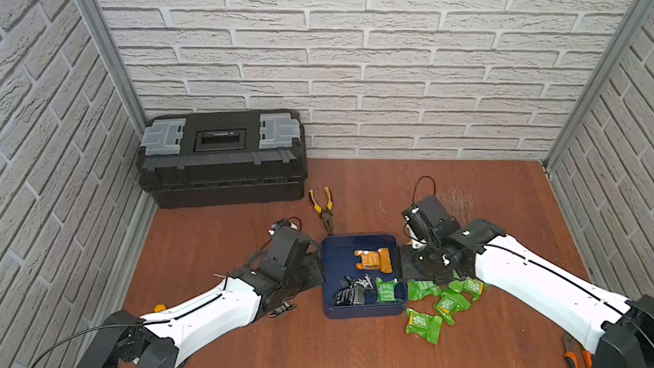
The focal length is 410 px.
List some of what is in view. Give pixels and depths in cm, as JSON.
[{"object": "green cookie packet front", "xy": [449, 303], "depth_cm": 92.7}, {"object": "black toolbox grey latches", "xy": [232, 156], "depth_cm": 99.9}, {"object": "small green cookie packet", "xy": [387, 290], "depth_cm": 94.2}, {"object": "yellow handled needle-nose pliers", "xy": [326, 213], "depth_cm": 110.3}]
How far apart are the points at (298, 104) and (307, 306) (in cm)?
53.5
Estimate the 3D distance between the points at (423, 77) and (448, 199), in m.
0.33
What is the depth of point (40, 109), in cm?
76.2
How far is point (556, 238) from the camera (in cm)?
106.7
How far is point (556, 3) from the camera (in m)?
0.91
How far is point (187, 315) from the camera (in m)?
0.51
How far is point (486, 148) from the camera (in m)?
1.25
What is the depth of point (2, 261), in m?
0.68
